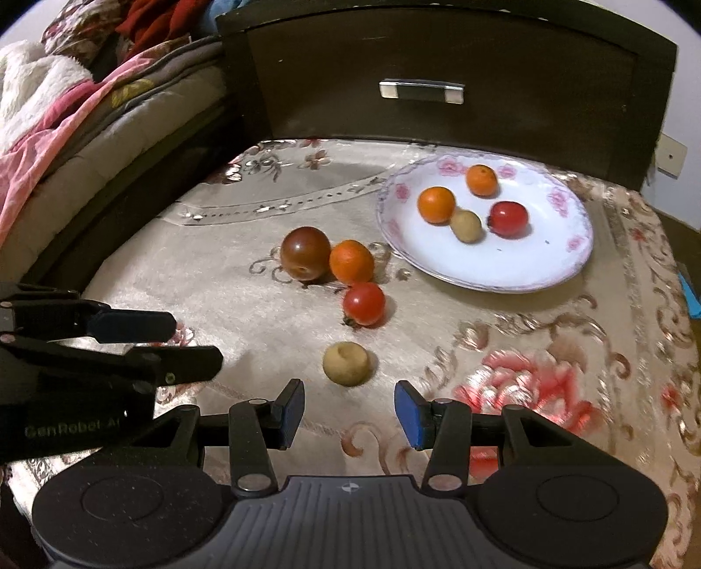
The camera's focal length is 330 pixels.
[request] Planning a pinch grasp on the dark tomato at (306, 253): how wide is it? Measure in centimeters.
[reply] 3.9 centimeters
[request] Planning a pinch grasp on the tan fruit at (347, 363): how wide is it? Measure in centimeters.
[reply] 2.9 centimeters
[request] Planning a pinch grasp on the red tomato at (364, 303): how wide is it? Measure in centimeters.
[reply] 2.9 centimeters
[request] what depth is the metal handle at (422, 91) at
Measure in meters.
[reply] 0.279 meters
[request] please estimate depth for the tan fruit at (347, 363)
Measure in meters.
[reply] 0.190 meters
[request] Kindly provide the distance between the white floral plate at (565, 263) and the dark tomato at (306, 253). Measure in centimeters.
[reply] 19.4 centimeters
